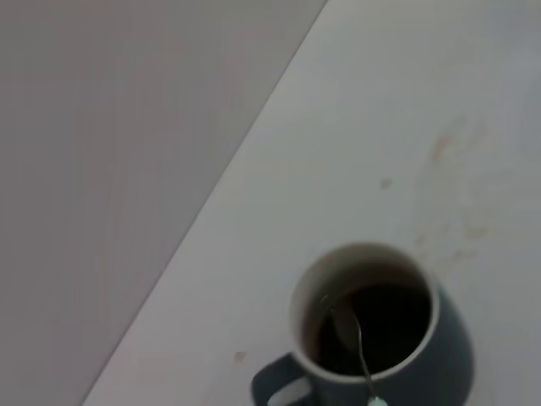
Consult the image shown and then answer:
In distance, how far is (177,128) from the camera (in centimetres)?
44.9

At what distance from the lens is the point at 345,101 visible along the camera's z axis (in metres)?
0.497

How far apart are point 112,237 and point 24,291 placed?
0.077 meters

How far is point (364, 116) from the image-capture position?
473 millimetres

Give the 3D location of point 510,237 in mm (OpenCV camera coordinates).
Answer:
(162, 21, 342)

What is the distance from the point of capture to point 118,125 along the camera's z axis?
1.304 ft

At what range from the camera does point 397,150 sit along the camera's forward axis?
0.431 meters

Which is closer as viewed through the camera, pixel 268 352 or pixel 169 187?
pixel 268 352

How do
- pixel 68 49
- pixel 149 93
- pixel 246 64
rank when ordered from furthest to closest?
pixel 246 64 → pixel 149 93 → pixel 68 49

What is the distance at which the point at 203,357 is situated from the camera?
0.392 m

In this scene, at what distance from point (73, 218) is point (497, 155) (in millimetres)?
315

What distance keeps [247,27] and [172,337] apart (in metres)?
0.299

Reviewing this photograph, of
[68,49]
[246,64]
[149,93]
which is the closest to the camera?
[68,49]

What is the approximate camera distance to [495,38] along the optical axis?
464 mm

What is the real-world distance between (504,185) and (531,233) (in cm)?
4.4

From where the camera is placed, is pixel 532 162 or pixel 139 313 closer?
pixel 532 162

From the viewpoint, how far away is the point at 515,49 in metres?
0.445

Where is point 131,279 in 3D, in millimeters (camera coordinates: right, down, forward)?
(-112, 62, 433)

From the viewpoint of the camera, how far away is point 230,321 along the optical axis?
15.81 inches

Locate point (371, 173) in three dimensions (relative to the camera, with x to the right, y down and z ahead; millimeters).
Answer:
(88, -26, 427)

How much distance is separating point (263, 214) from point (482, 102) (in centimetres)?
20.3

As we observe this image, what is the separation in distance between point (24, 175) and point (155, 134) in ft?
0.384
